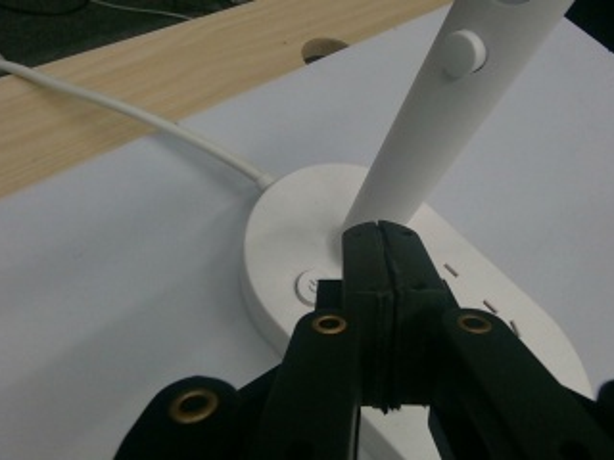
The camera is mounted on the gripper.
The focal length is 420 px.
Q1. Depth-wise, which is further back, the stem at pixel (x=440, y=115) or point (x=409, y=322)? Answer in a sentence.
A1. In this photo, of the stem at pixel (x=440, y=115) and point (x=409, y=322), the more distant one is the stem at pixel (x=440, y=115).

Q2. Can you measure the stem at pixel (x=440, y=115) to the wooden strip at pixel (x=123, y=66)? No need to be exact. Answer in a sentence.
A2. A string stretched from the stem at pixel (x=440, y=115) to the wooden strip at pixel (x=123, y=66) would measure 25 centimetres.

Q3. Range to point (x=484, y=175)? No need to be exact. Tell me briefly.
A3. Point (x=484, y=175) has a depth from the camera of 27 centimetres.

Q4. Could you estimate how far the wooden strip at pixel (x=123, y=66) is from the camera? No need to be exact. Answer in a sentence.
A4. The range from the camera to the wooden strip at pixel (x=123, y=66) is 28 centimetres.

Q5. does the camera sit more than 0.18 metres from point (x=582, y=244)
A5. yes

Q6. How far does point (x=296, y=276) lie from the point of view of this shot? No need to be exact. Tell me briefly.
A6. Point (x=296, y=276) appears at a camera distance of 18 centimetres.

